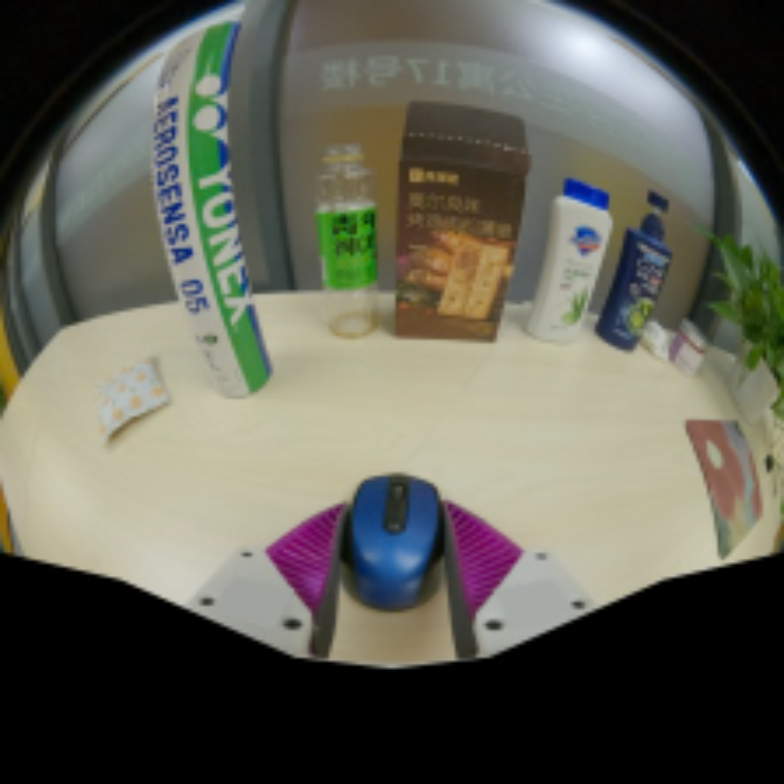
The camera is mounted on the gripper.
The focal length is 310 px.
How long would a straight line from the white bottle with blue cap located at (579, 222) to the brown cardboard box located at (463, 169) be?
About 5.3 inches
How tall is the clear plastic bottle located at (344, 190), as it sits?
About 7.9 inches
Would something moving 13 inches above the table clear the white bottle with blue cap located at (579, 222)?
Yes
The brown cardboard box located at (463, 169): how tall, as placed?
About 8.8 inches
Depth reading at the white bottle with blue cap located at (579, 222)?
About 9.2 inches
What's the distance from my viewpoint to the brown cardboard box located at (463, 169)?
About 8.2 inches
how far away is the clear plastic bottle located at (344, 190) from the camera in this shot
About 9.1 inches
